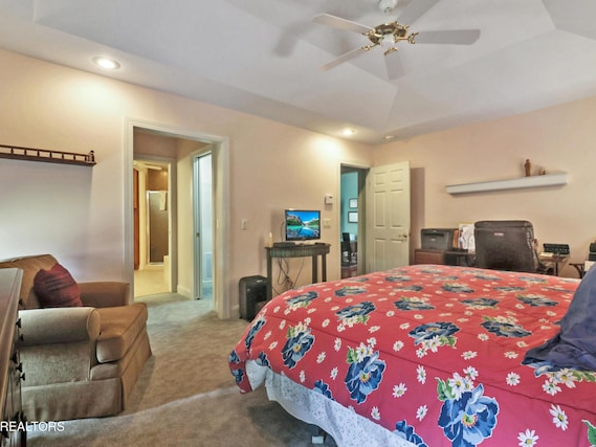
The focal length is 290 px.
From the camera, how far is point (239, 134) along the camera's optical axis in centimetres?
374

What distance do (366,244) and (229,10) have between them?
4.15 metres

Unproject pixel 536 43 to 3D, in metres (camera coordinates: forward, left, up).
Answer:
(2.61, -2.16, 1.63)

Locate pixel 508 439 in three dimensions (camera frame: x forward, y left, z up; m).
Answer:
(0.77, -0.56, -0.58)

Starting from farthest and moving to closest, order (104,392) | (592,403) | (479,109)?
1. (479,109)
2. (104,392)
3. (592,403)

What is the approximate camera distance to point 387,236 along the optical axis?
5.05m

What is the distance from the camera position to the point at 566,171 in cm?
341

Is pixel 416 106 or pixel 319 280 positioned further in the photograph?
pixel 319 280

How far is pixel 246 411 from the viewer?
1.80 metres

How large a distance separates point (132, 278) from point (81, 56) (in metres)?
2.02

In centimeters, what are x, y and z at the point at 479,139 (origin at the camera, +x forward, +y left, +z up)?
(415, -259, 120)

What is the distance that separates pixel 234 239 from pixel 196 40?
210cm

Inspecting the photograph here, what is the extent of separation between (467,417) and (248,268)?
3153 millimetres

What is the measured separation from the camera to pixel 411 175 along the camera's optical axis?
4954 mm

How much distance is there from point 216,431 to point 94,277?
1.96 m

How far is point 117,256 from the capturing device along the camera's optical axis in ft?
9.54

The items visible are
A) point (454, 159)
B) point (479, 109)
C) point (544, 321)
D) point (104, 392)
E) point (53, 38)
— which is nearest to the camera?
point (544, 321)

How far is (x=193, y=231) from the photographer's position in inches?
173

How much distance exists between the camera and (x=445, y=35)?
212 centimetres

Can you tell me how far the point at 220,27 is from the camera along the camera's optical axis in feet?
7.98

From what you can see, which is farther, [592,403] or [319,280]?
[319,280]

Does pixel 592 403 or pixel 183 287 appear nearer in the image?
pixel 592 403

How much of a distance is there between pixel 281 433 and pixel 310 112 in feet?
10.8
